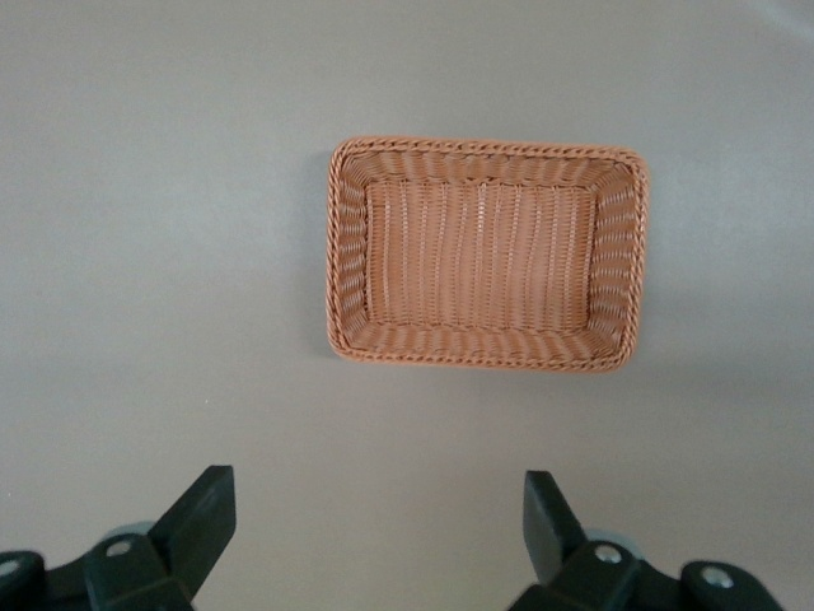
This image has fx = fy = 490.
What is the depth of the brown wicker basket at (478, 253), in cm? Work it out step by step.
Physical span ≈ 34.5 cm
Edge pixels: (328, 246), (643, 261)
Span in pixels = √((643 - 328)² + (261 - 246)²) = 315 px
Depth = focal length × physical span / span in pixels = 490 × 34.5 / 315 = 53.7 cm
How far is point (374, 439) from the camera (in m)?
0.629
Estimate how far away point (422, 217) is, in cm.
59.1
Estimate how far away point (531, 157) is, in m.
0.531
